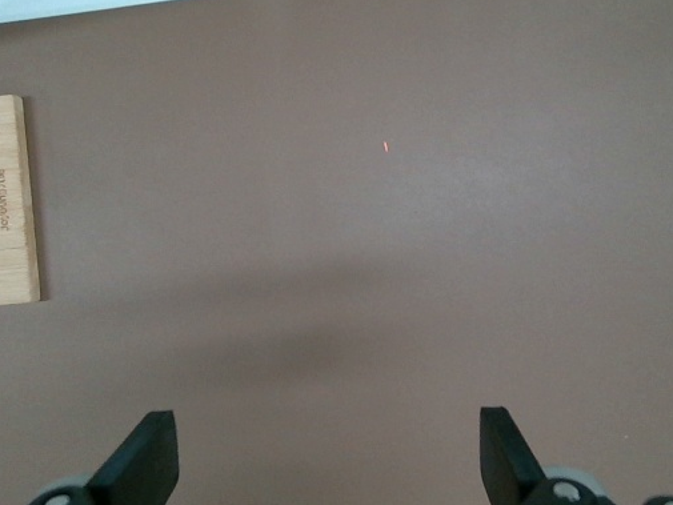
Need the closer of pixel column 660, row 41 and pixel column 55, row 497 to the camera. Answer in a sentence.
Of pixel column 660, row 41 and pixel column 55, row 497, the lower depth value goes to pixel column 55, row 497.
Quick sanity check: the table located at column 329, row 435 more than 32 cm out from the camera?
Yes.
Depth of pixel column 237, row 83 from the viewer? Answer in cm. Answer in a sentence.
The depth of pixel column 237, row 83 is 58.0 cm.
